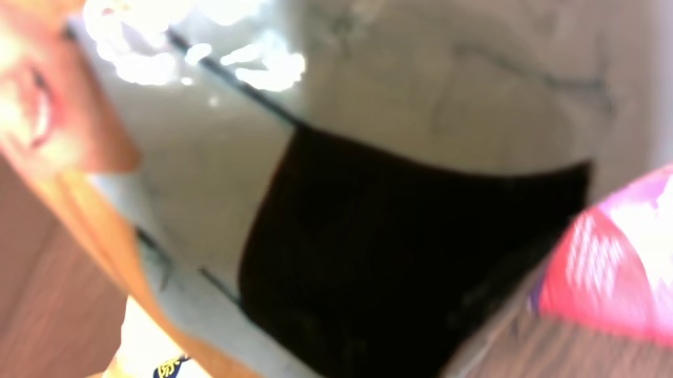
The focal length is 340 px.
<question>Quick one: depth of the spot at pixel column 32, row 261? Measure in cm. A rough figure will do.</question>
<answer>About 30 centimeters from the camera.</answer>
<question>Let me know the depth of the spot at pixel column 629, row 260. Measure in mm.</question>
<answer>Maybe 179 millimeters.</answer>
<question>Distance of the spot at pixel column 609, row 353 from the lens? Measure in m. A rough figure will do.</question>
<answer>The camera is 0.20 meters from the spot at pixel column 609, row 353.</answer>
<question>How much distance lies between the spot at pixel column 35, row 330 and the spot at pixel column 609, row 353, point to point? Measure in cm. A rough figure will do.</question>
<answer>Just about 43 centimeters.</answer>
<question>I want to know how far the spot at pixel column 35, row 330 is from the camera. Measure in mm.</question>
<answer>290 millimeters, roughly.</answer>
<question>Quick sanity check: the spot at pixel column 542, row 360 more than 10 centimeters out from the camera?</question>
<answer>Yes.</answer>
